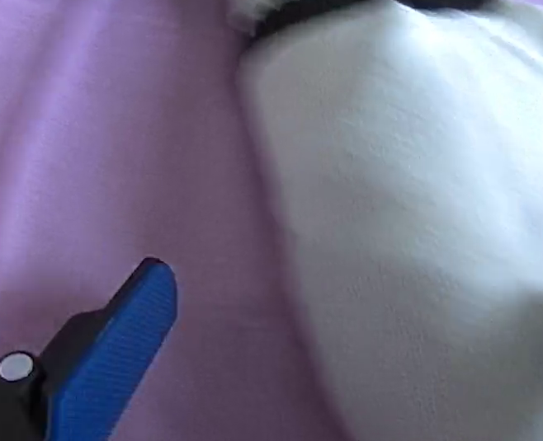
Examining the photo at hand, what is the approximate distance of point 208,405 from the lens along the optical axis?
0.13m

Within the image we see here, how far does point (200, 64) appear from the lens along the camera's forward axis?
0.20m

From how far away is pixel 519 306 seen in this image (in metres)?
0.11

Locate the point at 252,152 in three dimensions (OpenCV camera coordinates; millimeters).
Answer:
(-7, -24, 181)

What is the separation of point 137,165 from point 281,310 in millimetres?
67

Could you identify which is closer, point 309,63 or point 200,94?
point 309,63

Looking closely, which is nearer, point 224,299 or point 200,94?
point 224,299

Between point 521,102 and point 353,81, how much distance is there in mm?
59

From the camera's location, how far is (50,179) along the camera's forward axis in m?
0.15

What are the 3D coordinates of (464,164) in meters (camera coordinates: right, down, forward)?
(0.052, -0.014, 0.130)

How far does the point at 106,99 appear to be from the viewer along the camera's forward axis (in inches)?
7.00

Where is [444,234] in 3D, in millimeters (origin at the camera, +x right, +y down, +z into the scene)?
(42, 4, 120)

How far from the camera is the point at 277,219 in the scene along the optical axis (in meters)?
0.17

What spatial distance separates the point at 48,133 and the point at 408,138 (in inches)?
4.67

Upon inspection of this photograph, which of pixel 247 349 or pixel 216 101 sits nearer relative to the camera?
pixel 247 349

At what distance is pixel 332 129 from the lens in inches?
5.71

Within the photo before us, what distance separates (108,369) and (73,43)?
0.475 ft

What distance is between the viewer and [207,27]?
21.5 centimetres

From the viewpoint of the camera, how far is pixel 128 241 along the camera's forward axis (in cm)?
15.1

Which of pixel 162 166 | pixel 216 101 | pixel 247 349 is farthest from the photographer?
pixel 216 101

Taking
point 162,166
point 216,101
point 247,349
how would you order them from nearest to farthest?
point 247,349
point 162,166
point 216,101

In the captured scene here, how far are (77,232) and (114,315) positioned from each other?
0.195 ft

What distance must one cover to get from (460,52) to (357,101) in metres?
0.05
